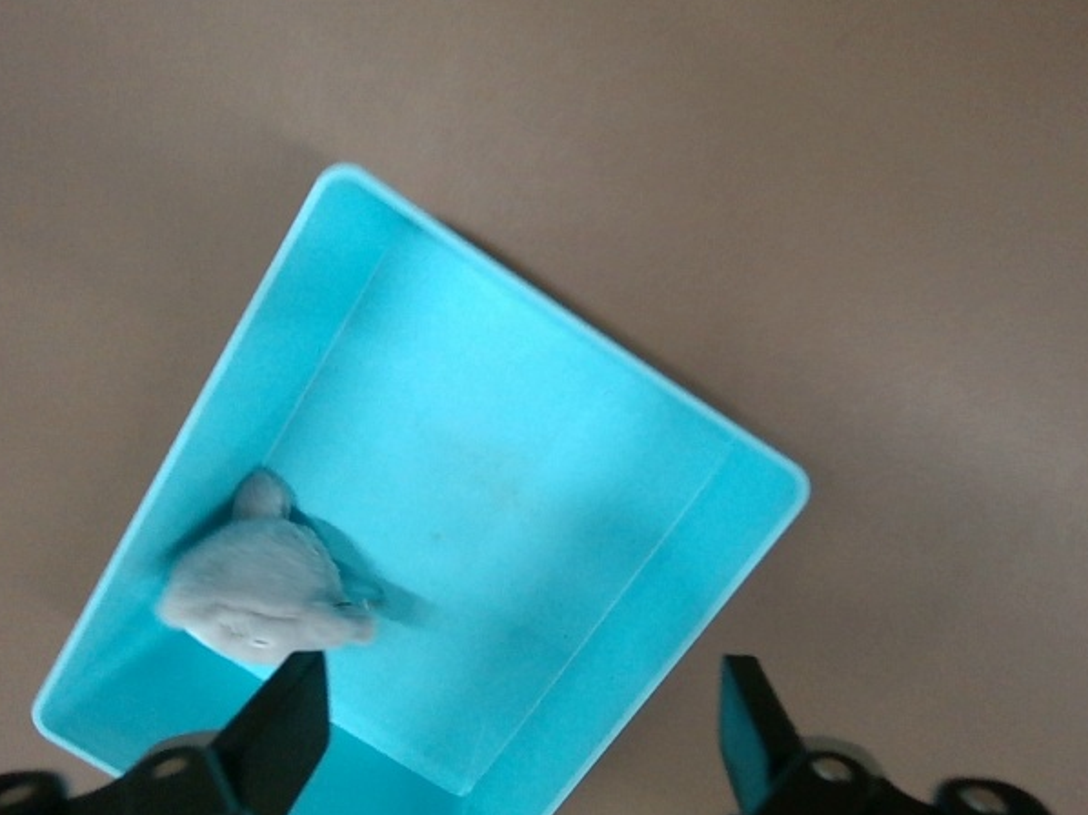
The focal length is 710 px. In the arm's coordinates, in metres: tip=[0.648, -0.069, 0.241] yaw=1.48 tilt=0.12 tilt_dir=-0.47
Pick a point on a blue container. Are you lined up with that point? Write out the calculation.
Blue container: at (555, 513)
Spot straight below the gripper: (568, 455)
Error right in the picture ≈ -0.008 m
Error up in the picture ≈ -0.035 m
Picture right, in the arm's axes = (cos(yaw), sin(yaw)) = (cos(1.48), sin(1.48)) = (0.091, 0.996)
Picture up, in the arm's axes = (-sin(yaw), cos(yaw)) = (-0.996, 0.091)
Move = error right · picture right + error up · picture up = -0.008 · (0.091, 0.996) + (-0.035) · (-0.996, 0.091) = (0.034, -0.011) m
Target = tip + move = (0.648, -0.069) + (0.034, -0.011) = (0.682, -0.080) m
Distance to move = √(0.034² + (-0.011)²) = 0.036 m
Lined up (within 0.02 m)? 0.036 ≥ 0.02, so no
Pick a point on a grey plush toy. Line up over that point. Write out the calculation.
Grey plush toy: at (257, 592)
Spot straight below the gripper: (568, 455)
Error right in the picture ≈ -0.155 m
Error up in the picture ≈ -0.052 m
Picture right, in the arm's axes = (cos(yaw), sin(yaw)) = (cos(1.48), sin(1.48)) = (0.091, 0.996)
Picture up, in the arm's axes = (-sin(yaw), cos(yaw)) = (-0.996, 0.091)
Move = error right · picture right + error up · picture up = -0.155 · (0.091, 0.996) + (-0.052) · (-0.996, 0.091) = (0.038, -0.159) m
Target = tip + move = (0.648, -0.069) + (0.038, -0.159) = (0.686, -0.228) m
Distance to move = √(0.038² + (-0.159)²) = 0.163 m
Lined up before moving (within 0.02 m)? 0.163 ≥ 0.02, so no
